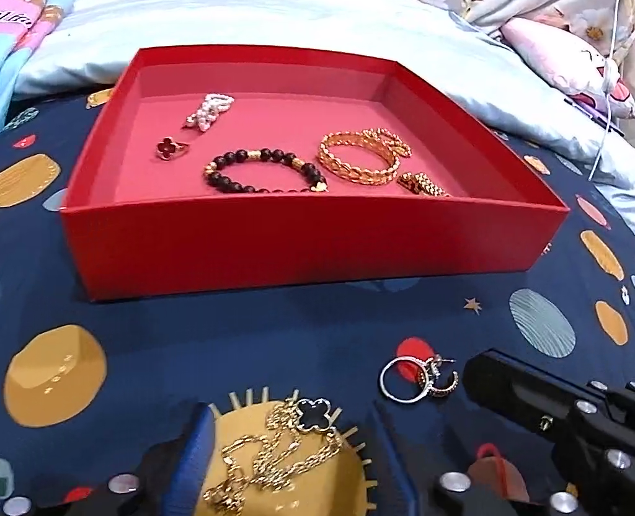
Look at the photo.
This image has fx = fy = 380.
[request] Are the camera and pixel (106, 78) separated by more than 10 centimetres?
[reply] yes
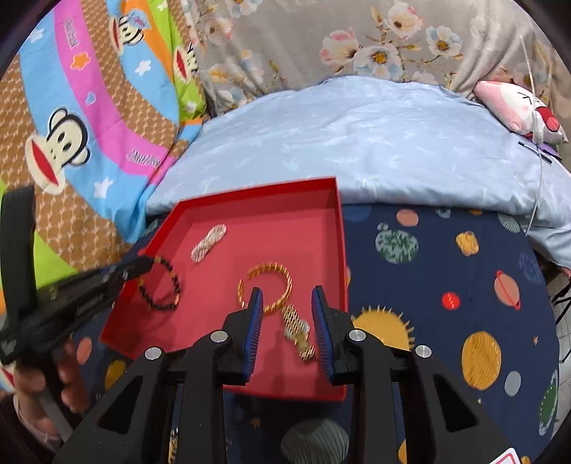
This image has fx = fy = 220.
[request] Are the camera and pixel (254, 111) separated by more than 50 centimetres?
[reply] yes
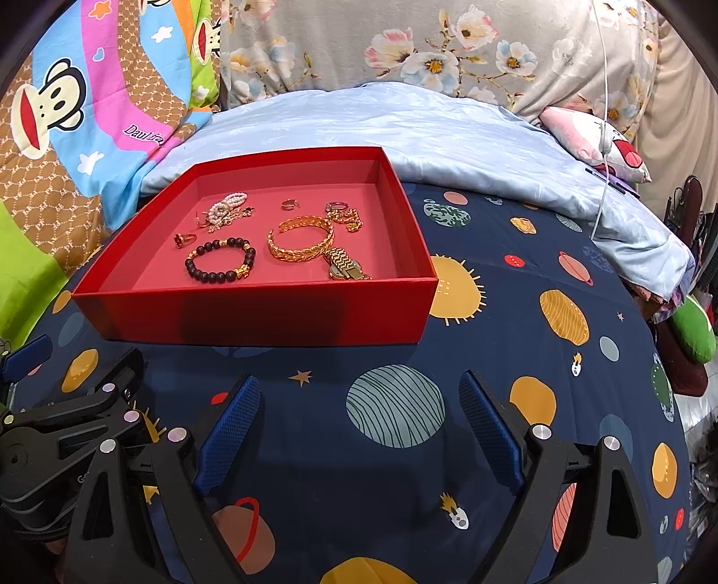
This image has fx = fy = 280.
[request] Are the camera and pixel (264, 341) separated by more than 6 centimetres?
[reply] yes
